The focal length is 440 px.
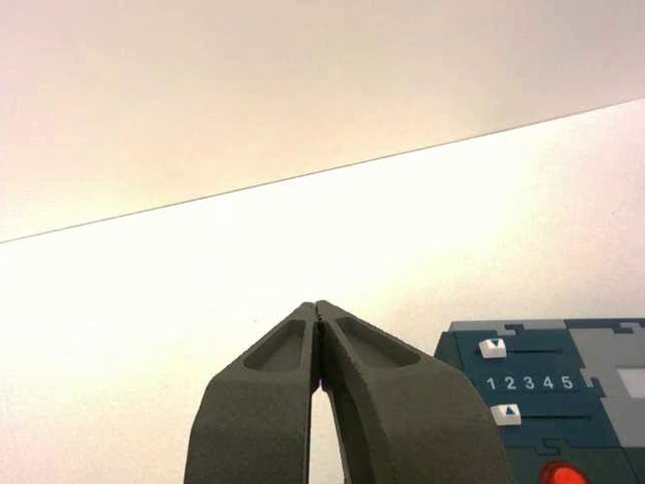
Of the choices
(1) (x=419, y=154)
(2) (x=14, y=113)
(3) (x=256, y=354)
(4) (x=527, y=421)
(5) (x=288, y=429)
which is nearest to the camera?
(5) (x=288, y=429)

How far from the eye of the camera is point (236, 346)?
476 millimetres

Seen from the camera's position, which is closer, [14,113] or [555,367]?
[555,367]

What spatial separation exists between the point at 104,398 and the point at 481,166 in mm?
595

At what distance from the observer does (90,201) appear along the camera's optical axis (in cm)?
58.0

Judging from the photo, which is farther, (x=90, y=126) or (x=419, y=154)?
(x=419, y=154)

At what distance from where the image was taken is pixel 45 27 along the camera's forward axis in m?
0.423

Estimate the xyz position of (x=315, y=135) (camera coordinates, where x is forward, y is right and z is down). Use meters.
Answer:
(0.622, -0.010, -0.151)

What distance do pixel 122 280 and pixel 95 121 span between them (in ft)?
0.652

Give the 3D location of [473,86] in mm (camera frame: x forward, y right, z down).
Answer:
(648, 215, -224)

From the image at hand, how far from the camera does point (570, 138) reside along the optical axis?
2.379 ft

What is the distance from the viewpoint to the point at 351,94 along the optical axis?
593 mm

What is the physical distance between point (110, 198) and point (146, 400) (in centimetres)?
29.7

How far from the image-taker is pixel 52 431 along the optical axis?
0.410m

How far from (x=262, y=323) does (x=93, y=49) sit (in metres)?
0.352

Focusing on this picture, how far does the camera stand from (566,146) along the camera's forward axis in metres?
0.710

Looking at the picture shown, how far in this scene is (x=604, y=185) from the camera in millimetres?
650

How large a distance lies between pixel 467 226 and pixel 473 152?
0.538 ft

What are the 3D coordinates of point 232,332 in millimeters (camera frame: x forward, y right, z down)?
(488, -103, 103)

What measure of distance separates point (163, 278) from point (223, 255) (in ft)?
0.265

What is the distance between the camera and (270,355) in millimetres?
95

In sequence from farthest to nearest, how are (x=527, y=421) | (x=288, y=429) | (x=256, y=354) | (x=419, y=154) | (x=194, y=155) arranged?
(x=419, y=154) > (x=194, y=155) > (x=527, y=421) > (x=256, y=354) > (x=288, y=429)

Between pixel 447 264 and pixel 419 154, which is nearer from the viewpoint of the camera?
pixel 447 264
